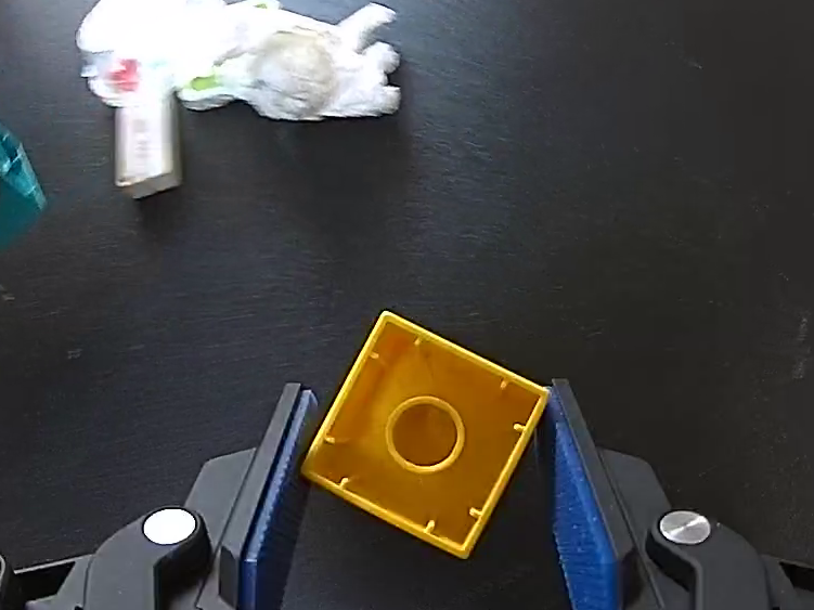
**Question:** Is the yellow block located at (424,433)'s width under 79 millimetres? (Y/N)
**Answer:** Y

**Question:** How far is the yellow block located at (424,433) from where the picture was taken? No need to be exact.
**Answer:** I'd estimate 108 millimetres.

